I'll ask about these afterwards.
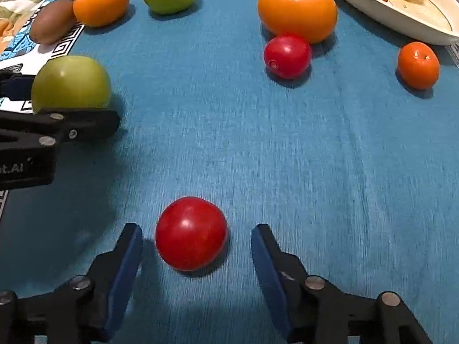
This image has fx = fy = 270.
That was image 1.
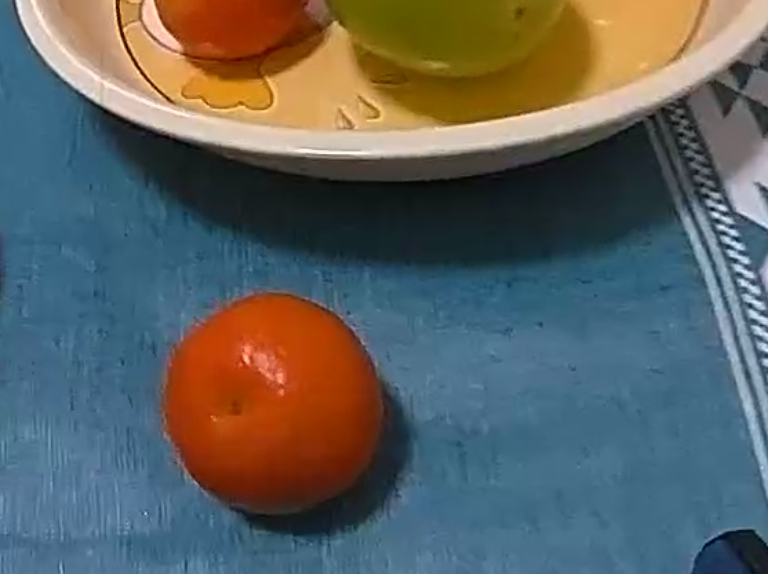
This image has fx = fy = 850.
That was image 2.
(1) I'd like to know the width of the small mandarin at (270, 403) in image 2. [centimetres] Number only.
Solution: 3.6
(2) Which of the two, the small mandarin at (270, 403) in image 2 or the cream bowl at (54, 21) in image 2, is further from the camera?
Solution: cream bowl
